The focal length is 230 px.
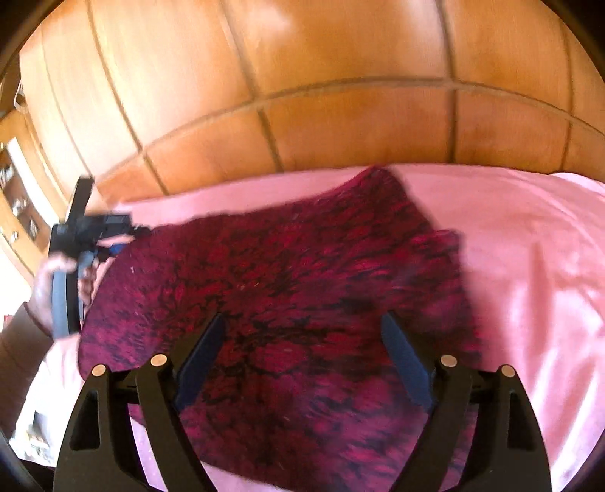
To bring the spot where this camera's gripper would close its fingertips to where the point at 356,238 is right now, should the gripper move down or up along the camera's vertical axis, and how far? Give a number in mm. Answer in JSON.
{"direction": "up", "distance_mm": 49}

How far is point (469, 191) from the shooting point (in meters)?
0.279

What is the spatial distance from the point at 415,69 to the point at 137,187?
2.767 feet

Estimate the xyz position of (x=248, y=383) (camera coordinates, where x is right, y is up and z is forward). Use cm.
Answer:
(-3.1, -7.6, 12.2)

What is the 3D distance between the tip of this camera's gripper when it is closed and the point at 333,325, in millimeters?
18

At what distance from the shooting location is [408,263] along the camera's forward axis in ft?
0.435

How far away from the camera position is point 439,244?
0.445 feet

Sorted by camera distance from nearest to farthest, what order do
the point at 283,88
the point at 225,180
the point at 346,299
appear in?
the point at 346,299
the point at 283,88
the point at 225,180

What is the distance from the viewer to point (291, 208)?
232 millimetres

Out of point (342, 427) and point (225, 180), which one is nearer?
point (342, 427)

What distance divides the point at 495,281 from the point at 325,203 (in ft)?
0.616

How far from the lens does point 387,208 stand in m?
0.176

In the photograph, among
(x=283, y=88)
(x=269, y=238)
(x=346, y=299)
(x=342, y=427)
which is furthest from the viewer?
(x=283, y=88)

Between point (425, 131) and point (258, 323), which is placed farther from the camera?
point (425, 131)

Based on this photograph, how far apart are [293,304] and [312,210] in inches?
4.22

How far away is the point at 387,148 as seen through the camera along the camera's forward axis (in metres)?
0.417

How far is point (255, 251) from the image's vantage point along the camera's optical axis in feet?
0.600

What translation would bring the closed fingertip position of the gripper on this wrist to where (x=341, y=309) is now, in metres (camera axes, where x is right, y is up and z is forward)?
(0.022, 0.005, 0.003)

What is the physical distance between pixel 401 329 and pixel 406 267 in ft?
0.174

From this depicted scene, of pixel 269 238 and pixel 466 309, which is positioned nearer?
pixel 466 309

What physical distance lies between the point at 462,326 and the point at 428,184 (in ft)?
0.921

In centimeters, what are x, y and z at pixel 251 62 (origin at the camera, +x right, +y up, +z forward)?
(-9.6, 36.5, 32.5)

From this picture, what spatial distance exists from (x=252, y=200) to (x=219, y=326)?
0.324 meters

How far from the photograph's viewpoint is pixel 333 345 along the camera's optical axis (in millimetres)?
123

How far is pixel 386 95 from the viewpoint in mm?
335

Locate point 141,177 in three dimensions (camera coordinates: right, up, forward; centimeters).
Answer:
(-52.0, 25.2, 59.8)

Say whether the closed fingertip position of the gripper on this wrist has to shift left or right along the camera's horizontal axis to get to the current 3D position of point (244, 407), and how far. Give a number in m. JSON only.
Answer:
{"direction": "left", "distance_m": 0.035}
